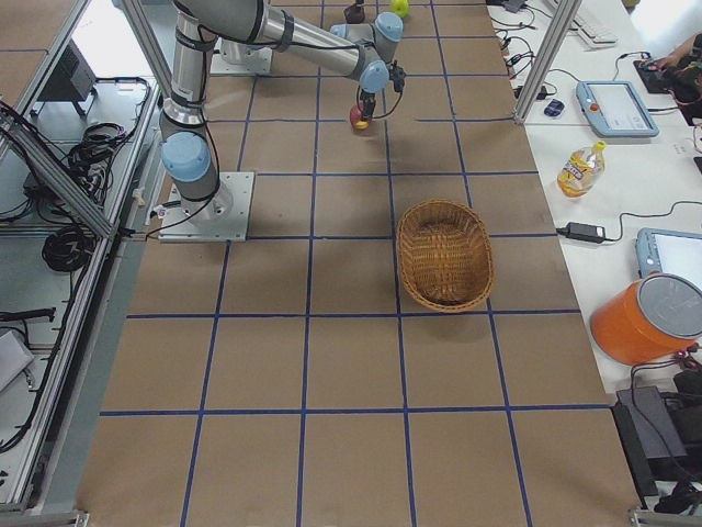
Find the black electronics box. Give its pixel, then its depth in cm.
(653, 424), 91.3 cm
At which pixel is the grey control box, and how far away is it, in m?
(74, 80), 2.191 m
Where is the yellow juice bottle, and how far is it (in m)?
(582, 168), 1.257 m
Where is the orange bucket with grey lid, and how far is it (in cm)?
(656, 316), 91.5 cm
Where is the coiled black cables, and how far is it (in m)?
(68, 248), 1.999 m
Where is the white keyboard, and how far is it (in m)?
(589, 31), 1.741 m
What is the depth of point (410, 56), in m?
1.592
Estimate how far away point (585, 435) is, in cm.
91.3
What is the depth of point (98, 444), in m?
0.911
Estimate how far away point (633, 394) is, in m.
0.953
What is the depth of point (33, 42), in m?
1.595
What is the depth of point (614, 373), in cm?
105.8
